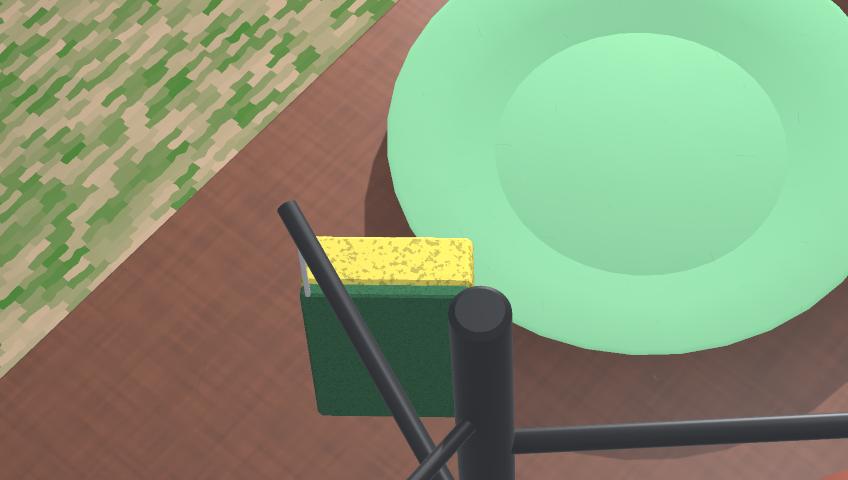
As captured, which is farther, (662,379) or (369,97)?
(369,97)

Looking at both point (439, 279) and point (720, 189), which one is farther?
point (720, 189)

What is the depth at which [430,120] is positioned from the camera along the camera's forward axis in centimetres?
117.5

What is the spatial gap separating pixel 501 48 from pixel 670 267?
155 mm

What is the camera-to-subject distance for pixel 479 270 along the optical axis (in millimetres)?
1125

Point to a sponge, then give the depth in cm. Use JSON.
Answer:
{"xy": [397, 317], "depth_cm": 94.9}

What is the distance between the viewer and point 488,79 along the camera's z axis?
1196 millimetres

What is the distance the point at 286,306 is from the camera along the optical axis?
1139 mm

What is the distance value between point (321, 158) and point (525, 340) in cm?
15.0

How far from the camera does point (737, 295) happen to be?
3.666ft

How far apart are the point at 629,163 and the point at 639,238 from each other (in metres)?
0.045

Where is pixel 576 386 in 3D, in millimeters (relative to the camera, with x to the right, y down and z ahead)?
(74, 71, 1109)

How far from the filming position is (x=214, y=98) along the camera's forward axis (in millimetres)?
2199

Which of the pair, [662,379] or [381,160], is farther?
[381,160]

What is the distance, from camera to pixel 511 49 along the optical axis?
1.205m

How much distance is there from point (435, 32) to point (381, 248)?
0.904 feet

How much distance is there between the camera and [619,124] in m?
1.183

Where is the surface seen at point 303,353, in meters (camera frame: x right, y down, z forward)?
(-0.059, 0.056, 1.125)
